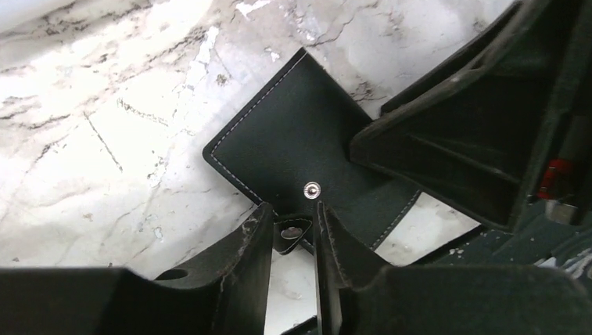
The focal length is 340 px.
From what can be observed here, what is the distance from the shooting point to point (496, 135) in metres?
0.120

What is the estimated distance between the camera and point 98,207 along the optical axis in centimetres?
17.0

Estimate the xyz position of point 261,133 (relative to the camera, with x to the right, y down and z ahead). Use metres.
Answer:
(-0.017, -0.017, 0.167)

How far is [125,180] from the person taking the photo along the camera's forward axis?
0.171 m

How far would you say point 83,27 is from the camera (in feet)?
0.524

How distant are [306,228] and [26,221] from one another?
132 millimetres

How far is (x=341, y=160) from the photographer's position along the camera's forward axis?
17.8 centimetres

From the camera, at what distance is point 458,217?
22.0cm

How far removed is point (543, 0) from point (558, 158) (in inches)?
2.53

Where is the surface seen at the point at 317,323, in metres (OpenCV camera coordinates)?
(0.013, 0.095, 0.205)

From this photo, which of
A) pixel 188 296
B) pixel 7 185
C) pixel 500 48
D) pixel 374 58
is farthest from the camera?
pixel 374 58

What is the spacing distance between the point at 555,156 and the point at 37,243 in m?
0.228

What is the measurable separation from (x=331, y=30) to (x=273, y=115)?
0.062 meters

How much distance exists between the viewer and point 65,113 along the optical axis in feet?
0.531

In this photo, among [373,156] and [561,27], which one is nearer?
[561,27]

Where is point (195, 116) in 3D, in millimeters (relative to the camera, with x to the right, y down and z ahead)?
(-51, -26, 175)

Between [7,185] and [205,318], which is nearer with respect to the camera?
[205,318]

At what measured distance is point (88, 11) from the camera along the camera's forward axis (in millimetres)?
160

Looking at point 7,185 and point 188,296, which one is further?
point 7,185

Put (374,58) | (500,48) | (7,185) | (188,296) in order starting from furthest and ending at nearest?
(374,58) > (7,185) > (500,48) > (188,296)

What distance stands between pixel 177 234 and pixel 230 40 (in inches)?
4.10

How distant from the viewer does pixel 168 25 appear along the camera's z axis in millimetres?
168
